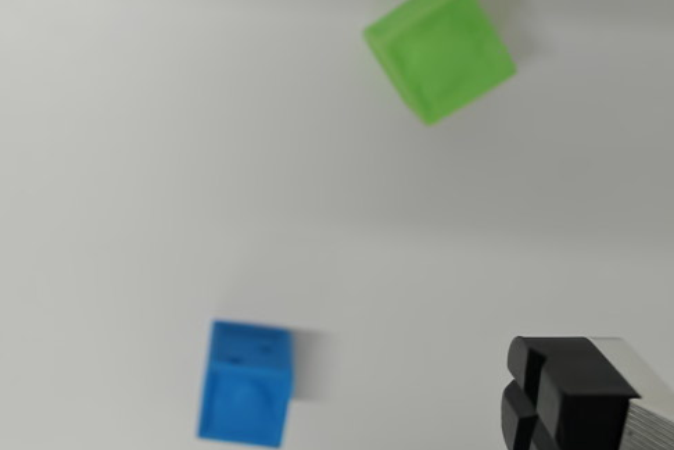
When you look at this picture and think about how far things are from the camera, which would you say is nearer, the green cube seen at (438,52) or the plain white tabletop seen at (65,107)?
The green cube.

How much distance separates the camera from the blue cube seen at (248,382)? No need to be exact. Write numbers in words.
Forty-four centimetres.

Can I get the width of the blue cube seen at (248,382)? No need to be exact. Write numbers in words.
Six centimetres.

